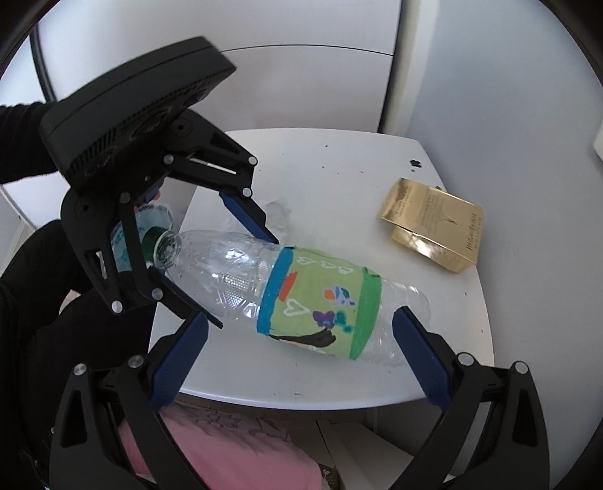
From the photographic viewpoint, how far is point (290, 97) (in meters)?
0.396

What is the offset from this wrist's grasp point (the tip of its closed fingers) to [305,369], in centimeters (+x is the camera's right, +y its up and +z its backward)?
(0.3, -6.5, -5.0)

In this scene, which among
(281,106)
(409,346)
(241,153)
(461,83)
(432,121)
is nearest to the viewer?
(409,346)

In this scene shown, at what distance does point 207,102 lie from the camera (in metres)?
0.396

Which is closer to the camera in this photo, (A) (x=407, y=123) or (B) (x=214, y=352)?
(B) (x=214, y=352)

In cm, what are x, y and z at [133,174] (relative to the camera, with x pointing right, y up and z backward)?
(-9.5, 4.3, -10.2)

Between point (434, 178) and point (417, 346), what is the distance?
0.291 m

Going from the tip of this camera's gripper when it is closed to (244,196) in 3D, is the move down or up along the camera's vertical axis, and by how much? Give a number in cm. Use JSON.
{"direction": "up", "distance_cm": 7.8}

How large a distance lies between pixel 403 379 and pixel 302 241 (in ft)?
0.555

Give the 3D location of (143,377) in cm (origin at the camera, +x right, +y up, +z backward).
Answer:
(-5.6, -4.5, -5.9)

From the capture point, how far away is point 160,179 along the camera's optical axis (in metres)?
0.118

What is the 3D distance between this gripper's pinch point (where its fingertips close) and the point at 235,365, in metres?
0.103

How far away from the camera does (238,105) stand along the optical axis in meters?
0.411

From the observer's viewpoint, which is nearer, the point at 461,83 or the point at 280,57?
the point at 461,83

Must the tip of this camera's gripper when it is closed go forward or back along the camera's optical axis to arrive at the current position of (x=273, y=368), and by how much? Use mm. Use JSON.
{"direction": "forward", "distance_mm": 52}

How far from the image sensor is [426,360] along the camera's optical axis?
7.4 centimetres

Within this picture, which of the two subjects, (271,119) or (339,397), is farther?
(271,119)

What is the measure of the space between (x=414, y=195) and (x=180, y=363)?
0.255m

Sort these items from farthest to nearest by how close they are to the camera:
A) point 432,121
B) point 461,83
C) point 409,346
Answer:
1. point 432,121
2. point 461,83
3. point 409,346

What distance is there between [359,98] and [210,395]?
527 millimetres

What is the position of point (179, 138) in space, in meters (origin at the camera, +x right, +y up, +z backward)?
(-0.079, 0.072, -0.123)

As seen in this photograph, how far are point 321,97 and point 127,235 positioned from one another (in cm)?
43.8

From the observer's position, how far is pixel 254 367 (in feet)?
0.599

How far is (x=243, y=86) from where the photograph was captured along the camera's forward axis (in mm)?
371

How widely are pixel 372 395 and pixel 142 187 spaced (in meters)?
0.229

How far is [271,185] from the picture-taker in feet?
0.921

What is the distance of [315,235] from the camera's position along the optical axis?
244 millimetres
